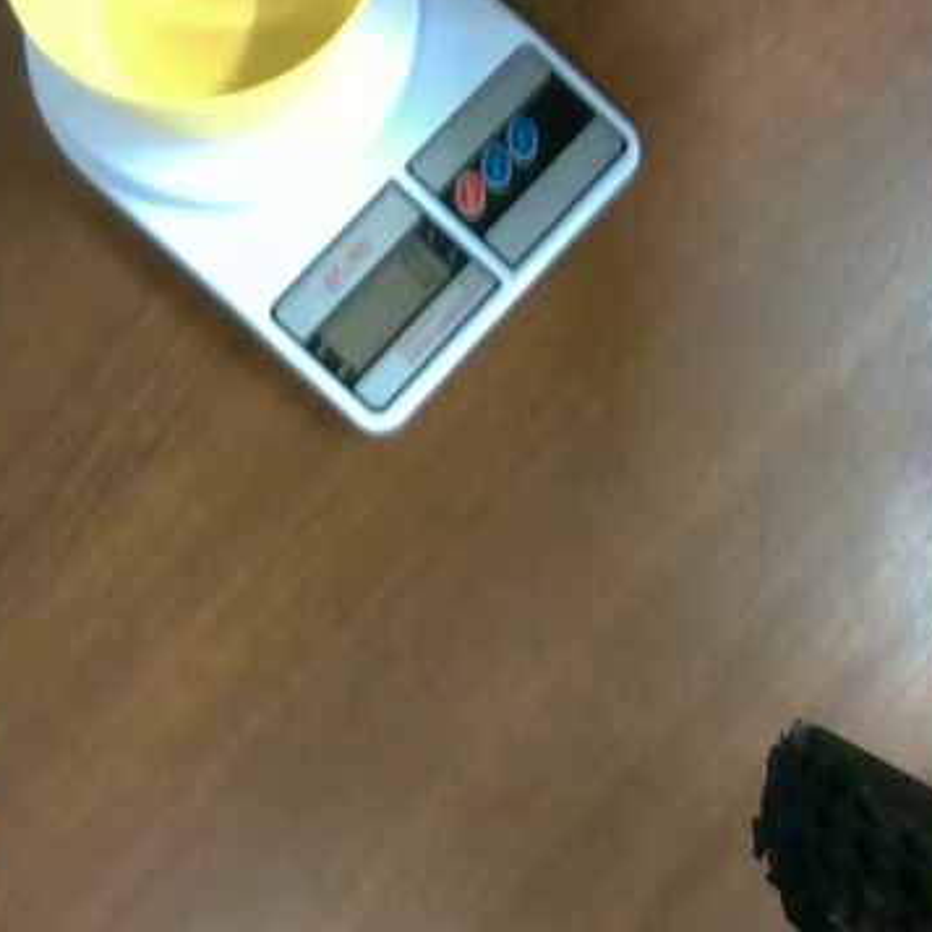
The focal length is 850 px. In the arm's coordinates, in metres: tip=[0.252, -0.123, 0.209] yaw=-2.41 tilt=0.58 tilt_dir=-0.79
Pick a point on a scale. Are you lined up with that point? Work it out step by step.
Scale: at (374, 217)
Spot straight below the gripper: (397, 630)
Error right in the picture ≈ -0.009 m
Error up in the picture ≈ 0.149 m
Picture right, in the arm's axes = (cos(yaw), sin(yaw)) = (cos(-2.41), sin(-2.41)) = (-0.744, -0.668)
Picture up, in the arm's axes = (-sin(yaw), cos(yaw)) = (0.668, -0.744)
Move = error right * picture right + error up * picture up = -0.009 * (-0.744, -0.668) + 0.149 * (0.668, -0.744) = (0.106, -0.105) m
Goal = tip + move = (0.252, -0.123) + (0.106, -0.105) = (0.358, -0.228) m
Length of the move = sqrt(0.106^2 + (-0.105)^2) = 0.149 m
Lined up (within 0.02 m)? 0.149 >= 0.02, so no
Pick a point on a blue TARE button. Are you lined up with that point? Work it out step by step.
Blue TARE button: at (520, 134)
Spot straight below the gripper: (397, 630)
Error right in the picture ≈ 0.044 m
Error up in the picture ≈ 0.182 m
Picture right, in the arm's axes = (cos(yaw), sin(yaw)) = (cos(-2.41), sin(-2.41)) = (-0.744, -0.668)
Picture up, in the arm's axes = (-sin(yaw), cos(yaw)) = (0.668, -0.744)
Move = error right * picture right + error up * picture up = 0.044 * (-0.744, -0.668) + 0.182 * (0.668, -0.744) = (0.089, -0.165) m
Goal = tip + move = (0.252, -0.123) + (0.089, -0.165) = (0.341, -0.288) m
Length of the move = sqrt(0.089^2 + (-0.165)^2) = 0.187 m
Lined up (within 0.02 m)? 0.187 >= 0.02, so no
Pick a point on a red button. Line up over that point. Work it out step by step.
Red button: at (468, 191)
Spot straight below the gripper: (397, 630)
Error right in the picture ≈ 0.025 m
Error up in the picture ≈ 0.160 m
Picture right, in the arm's axes = (cos(yaw), sin(yaw)) = (cos(-2.41), sin(-2.41)) = (-0.744, -0.668)
Picture up, in the arm's axes = (-sin(yaw), cos(yaw)) = (0.668, -0.744)
Move = error right * picture right + error up * picture up = 0.025 * (-0.744, -0.668) + 0.160 * (0.668, -0.744) = (0.088, -0.136) m
Goal = tip + move = (0.252, -0.123) + (0.088, -0.136) = (0.340, -0.259) m
Length of the move = sqrt(0.088^2 + (-0.136)^2) = 0.162 m
Lined up to begin with (within 0.02 m)? 0.162 >= 0.02, so no
